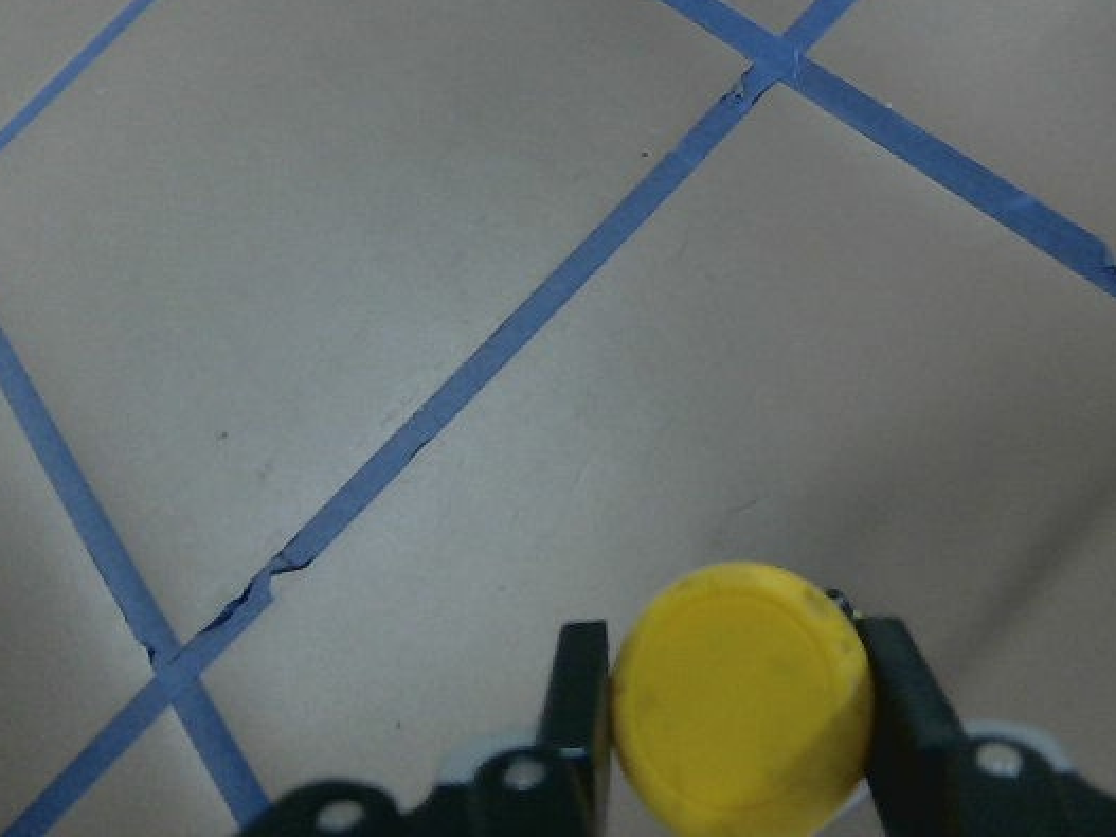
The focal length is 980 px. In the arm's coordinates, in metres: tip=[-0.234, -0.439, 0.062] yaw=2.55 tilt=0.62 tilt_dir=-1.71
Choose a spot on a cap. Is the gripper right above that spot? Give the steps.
Cap: pixel (746, 691)
Spot straight below the gripper: (732, 690)
Error right in the image ≈ 0.007 m
Error up in the image ≈ -0.001 m
Image right, in the arm's axes = (cos(yaw), sin(yaw)) = (cos(2.55), sin(2.55)) = (-0.830, 0.558)
Image up, in the arm's axes = (-sin(yaw), cos(yaw)) = (-0.558, -0.830)
Move = error right × image right + error up × image up = 0.007 × (-0.830, 0.558) + (-0.001) × (-0.558, -0.830) = (-0.005, 0.005) m
Target = tip + move = (-0.234, -0.439) + (-0.005, 0.005) = (-0.239, -0.434) m
Length of the move = √((-0.005)² + 0.005²) = 0.007 m
Lined up (within 0.02 m)? 0.007 < 0.02, so yes
